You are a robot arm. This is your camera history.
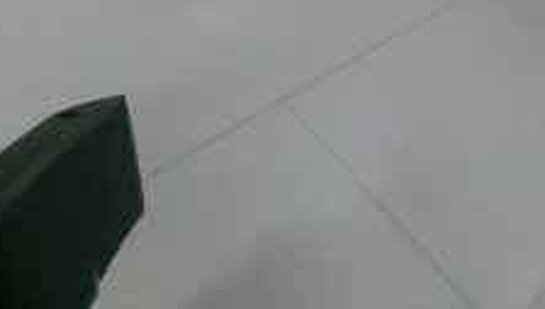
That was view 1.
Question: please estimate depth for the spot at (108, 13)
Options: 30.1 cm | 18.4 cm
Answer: 18.4 cm

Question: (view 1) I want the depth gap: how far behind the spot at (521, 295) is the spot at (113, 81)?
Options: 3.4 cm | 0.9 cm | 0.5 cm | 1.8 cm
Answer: 3.4 cm

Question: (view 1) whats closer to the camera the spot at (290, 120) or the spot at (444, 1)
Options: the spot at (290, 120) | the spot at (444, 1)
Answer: the spot at (290, 120)

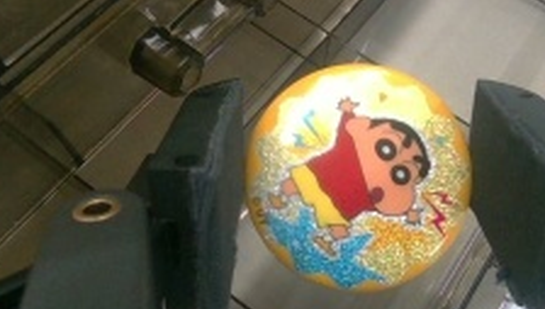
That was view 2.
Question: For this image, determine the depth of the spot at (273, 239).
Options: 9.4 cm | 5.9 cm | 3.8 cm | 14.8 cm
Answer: 9.4 cm

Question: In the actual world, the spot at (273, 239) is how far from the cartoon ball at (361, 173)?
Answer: 1.9 cm

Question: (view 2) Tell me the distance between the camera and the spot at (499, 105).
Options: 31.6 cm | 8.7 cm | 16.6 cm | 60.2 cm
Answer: 8.7 cm

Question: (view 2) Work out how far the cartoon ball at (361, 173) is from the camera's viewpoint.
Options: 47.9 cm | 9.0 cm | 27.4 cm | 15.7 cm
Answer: 9.0 cm

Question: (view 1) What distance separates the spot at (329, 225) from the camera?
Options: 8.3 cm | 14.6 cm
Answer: 14.6 cm

